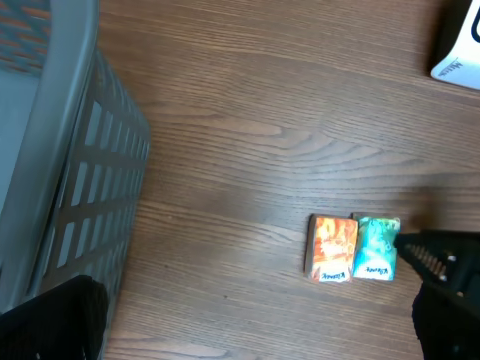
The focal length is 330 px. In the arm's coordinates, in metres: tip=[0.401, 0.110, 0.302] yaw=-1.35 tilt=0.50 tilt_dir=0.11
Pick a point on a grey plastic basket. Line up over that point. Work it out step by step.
Grey plastic basket: pixel (42, 125)
Going straight down, the gripper lands at: (240, 219)
Gap right in the image ≈ -0.075 m
Gap up in the image ≈ 0.055 m
Image right, in the arm's axes = (cos(yaw), sin(yaw)) = (cos(-1.35), sin(-1.35)) = (0.219, -0.976)
Image up, in the arm's axes = (-sin(yaw), cos(yaw)) = (0.976, 0.219)
Move = gap right × image right + gap up × image up = -0.075 × (0.219, -0.976) + 0.055 × (0.976, 0.219) = (0.037, 0.085) m
New position = tip + move = (0.401, 0.110) + (0.037, 0.085) = (0.438, 0.195) m
Distance to move = √(0.037² + 0.085²) = 0.093 m
Lined up before moving (within 0.02 m)? 0.093 ≥ 0.02, so no
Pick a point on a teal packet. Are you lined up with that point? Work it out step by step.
Teal packet: pixel (376, 251)
Going straight down, the gripper lands at: (240, 219)
Gap right in the image ≈ 0.157 m
Gap up in the image ≈ -0.035 m
Image right, in the arm's axes = (cos(yaw), sin(yaw)) = (cos(-1.35), sin(-1.35)) = (0.219, -0.976)
Image up, in the arm's axes = (-sin(yaw), cos(yaw)) = (0.976, 0.219)
Move = gap right × image right + gap up × image up = 0.157 × (0.219, -0.976) + (-0.035) × (0.976, 0.219) = (0.000, -0.161) m
New position = tip + move = (0.401, 0.110) + (0.000, -0.161) = (0.401, -0.051) m
Distance to move = √(0.000² + (-0.161)²) = 0.161 m
Lined up (within 0.02 m)? 0.161 ≥ 0.02, so no
